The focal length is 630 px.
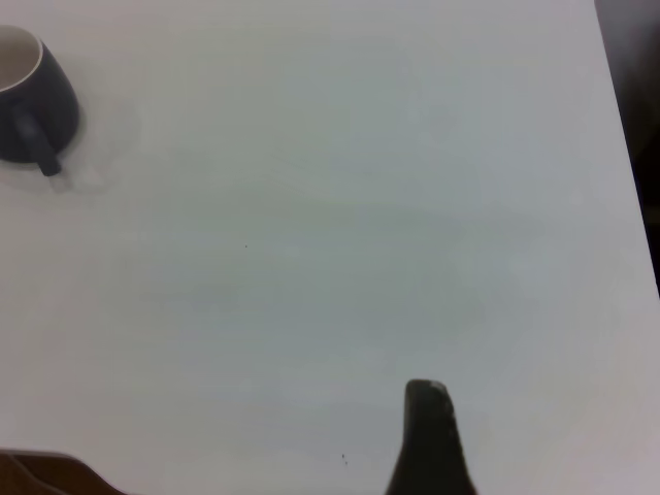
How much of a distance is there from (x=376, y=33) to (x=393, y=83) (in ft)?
0.228

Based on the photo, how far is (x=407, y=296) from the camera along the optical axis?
0.516m

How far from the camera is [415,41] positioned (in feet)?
2.145

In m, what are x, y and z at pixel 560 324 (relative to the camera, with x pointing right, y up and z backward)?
(0.189, -0.057, -0.506)

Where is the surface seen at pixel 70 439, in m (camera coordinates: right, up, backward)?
(-0.183, -0.135, -0.458)

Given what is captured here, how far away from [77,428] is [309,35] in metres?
0.436

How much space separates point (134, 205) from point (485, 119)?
337 millimetres

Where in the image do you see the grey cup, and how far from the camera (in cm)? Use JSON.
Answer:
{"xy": [35, 95], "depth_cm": 51.4}

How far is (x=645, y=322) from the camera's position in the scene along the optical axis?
50.8 cm

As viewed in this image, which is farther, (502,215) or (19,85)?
(502,215)

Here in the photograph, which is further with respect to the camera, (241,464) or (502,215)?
(502,215)

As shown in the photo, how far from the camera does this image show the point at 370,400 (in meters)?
0.474

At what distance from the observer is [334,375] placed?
483mm

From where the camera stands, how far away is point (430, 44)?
652 mm

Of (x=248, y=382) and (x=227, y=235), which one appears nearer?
(x=248, y=382)

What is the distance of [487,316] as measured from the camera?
508 mm

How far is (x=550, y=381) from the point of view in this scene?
484mm

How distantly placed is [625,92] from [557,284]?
22.57 inches
